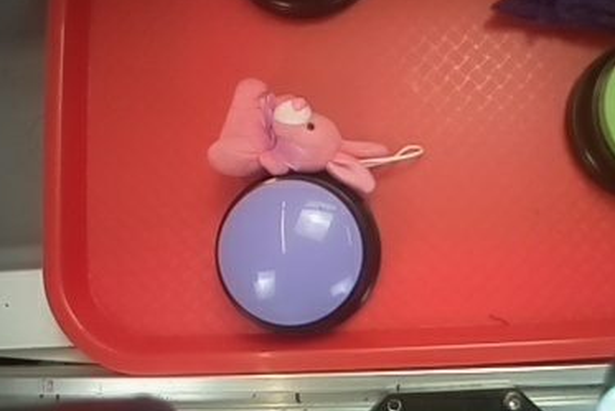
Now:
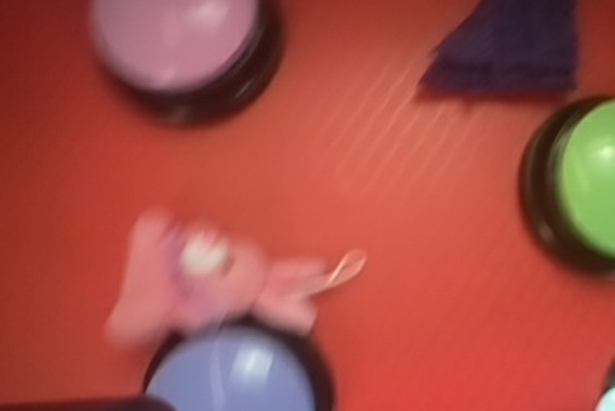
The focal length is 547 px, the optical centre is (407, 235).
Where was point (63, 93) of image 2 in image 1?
out of view
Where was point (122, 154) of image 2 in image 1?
[232, 34]
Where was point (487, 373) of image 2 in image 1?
[513, 267]
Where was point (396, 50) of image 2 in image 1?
out of view
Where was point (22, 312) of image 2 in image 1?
[128, 152]
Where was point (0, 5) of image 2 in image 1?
out of view
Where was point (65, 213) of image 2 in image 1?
[177, 76]
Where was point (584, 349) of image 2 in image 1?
[603, 261]
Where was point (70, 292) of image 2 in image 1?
[170, 141]
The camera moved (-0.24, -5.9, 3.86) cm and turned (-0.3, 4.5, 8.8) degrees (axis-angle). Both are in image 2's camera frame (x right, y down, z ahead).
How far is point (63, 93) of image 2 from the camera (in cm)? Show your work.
Match in image 1: out of view, so can't triangulate
Estimated depth ~ 26.1 cm
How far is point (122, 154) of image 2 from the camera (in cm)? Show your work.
Match in image 1: (232, 34)
Lens distortion: small
Corrected for the turn = (232, 34) rotated by (0.3, -4.5, -8.8) degrees = (153, 58)
Shift in y = 58 - 154 = -96 px
Pixels from centre = 58 - 235 = -177 px
Depth = (focal length * move down - pixels from centre * move ahead) / shift = (547 * (-5.9) - (-177) * 3.86) / (-96) = (-3227.3 - (-683.22)) / (-96) = -2544.08 / (-96) = 26.5 cm
